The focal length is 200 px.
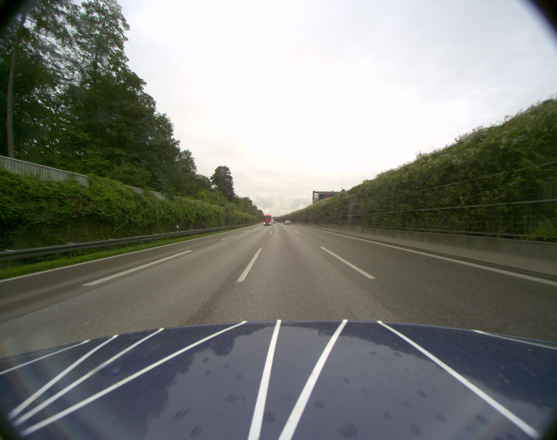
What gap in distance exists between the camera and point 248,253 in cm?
1009

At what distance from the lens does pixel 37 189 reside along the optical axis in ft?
27.5

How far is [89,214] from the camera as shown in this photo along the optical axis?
10.6 metres

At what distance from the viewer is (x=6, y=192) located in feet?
24.7

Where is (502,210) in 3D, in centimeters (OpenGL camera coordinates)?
(721, 38, -633)

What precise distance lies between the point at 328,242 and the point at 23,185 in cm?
1572

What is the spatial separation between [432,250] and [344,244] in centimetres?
507

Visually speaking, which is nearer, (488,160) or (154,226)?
(488,160)

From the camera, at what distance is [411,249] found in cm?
961

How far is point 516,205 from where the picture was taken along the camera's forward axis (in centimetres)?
612

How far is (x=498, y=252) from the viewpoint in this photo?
5946 millimetres

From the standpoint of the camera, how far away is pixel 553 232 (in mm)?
4886

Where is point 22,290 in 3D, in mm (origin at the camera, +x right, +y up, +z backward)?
(-6914, -1846, -5266)

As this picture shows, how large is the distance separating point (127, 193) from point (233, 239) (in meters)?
8.34

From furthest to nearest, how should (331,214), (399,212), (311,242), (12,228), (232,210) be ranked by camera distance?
(232,210) → (331,214) → (311,242) → (399,212) → (12,228)

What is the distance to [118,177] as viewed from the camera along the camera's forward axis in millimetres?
14231

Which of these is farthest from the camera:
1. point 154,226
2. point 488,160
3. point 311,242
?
point 154,226

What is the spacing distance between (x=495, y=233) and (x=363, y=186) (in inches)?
451

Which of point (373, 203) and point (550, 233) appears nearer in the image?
point (550, 233)

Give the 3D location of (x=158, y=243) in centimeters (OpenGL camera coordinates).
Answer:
(-950, -171, -1537)

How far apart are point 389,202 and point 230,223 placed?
117ft

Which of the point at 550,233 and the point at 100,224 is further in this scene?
the point at 100,224

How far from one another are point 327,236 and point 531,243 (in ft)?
43.8
